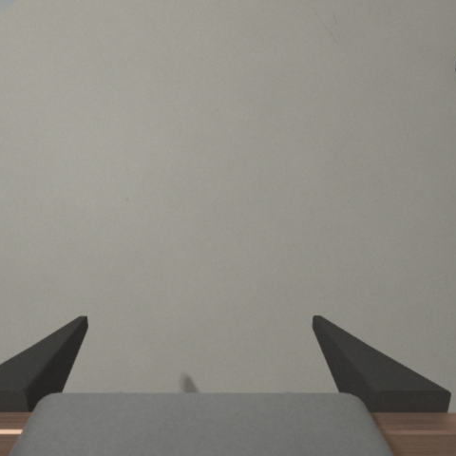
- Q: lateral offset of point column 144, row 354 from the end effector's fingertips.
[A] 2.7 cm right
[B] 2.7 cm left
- [B]
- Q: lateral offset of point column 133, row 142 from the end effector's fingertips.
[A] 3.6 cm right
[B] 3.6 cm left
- [B]
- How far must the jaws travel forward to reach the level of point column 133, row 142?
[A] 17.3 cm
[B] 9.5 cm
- [B]
